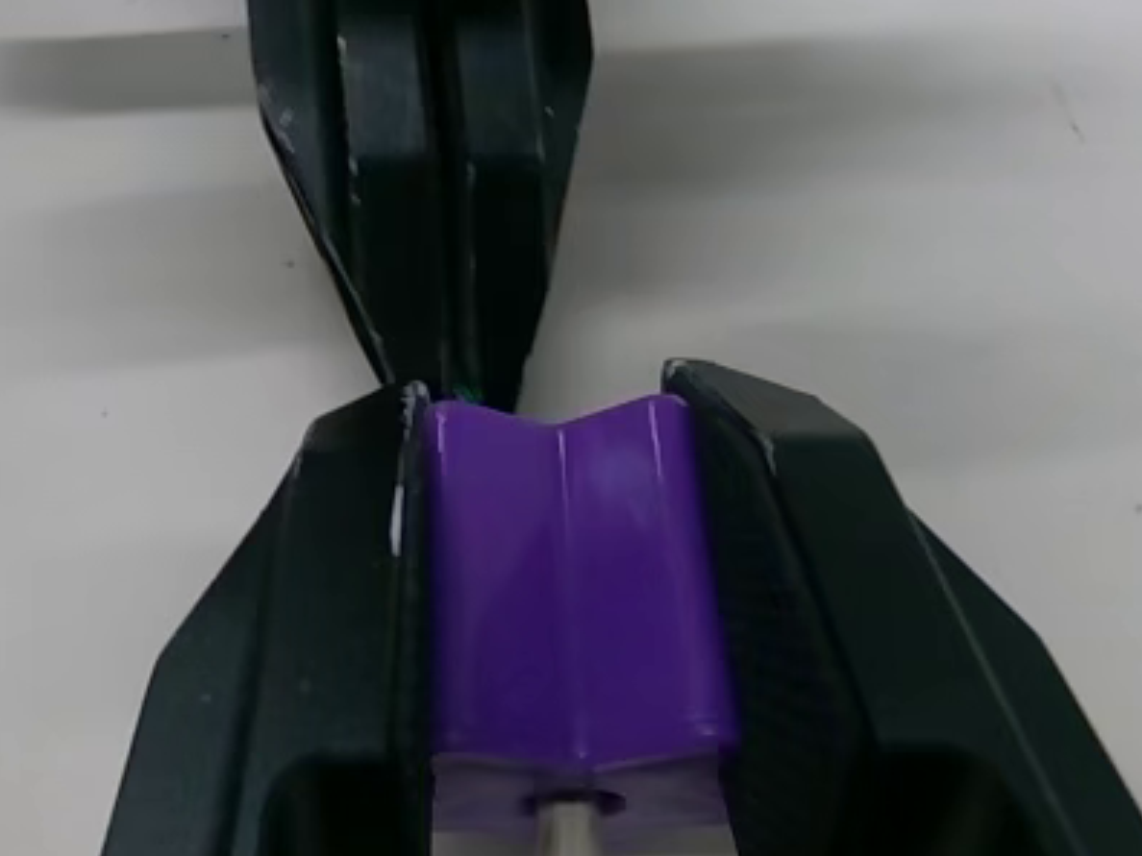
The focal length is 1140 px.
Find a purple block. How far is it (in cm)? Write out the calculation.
Location: (578, 647)
Edge pixels: (575, 421), (585, 787)
Size in the image = √((585 − 575)² + (787 − 421)²) = 366 px
Physical size ≈ 2.8 cm
Depth = focal length × physical size ÷ size in the image = 1140 × 2.8 ÷ 366 = 8.7 cm
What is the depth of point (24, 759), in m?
0.10
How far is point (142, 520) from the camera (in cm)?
11.8
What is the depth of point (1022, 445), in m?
0.12
